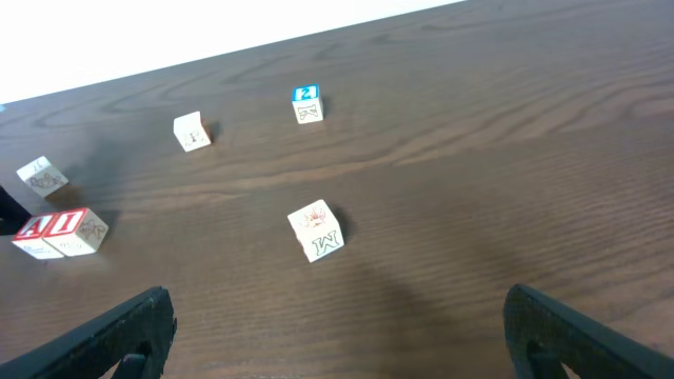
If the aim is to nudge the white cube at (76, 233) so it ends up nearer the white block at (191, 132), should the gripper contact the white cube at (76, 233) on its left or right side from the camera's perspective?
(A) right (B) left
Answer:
B
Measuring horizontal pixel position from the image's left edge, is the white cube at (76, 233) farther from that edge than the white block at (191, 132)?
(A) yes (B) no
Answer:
B
